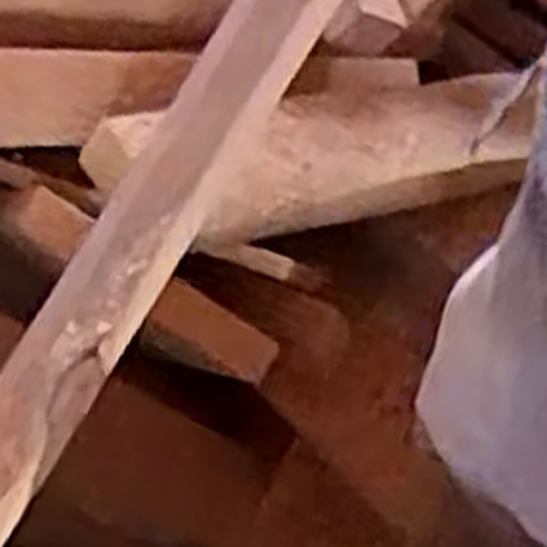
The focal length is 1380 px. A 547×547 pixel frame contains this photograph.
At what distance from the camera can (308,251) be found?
1.132 meters

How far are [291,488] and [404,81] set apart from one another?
15.31 inches

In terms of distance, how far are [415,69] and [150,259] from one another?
72.2cm

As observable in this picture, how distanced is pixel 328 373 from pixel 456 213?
177 mm

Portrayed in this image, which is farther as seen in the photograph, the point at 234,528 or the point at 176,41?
the point at 234,528

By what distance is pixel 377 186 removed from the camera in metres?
1.032

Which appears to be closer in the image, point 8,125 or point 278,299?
point 8,125

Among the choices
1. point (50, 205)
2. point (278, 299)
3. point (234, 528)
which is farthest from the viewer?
point (234, 528)

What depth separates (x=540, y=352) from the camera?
666 millimetres

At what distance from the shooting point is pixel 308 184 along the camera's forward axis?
3.240 ft

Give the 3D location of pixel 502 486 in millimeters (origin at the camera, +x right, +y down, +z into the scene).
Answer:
(120, 112, 740)

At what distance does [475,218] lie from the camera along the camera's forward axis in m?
1.169

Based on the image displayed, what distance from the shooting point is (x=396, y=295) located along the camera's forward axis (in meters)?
1.147

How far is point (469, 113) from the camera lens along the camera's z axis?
1.139 meters

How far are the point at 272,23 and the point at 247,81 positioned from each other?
2.7 centimetres

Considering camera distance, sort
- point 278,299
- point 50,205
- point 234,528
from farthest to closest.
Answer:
point 234,528, point 278,299, point 50,205

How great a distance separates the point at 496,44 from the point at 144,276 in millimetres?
791

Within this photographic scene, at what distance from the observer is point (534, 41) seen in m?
1.267

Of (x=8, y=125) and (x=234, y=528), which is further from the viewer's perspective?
(x=234, y=528)

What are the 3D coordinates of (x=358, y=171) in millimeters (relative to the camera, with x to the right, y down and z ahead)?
(63, -76, 1026)

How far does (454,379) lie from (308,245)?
0.391 m

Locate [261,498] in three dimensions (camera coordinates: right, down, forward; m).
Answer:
(-0.012, 0.208, 1.288)

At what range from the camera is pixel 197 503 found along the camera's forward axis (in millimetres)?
1267
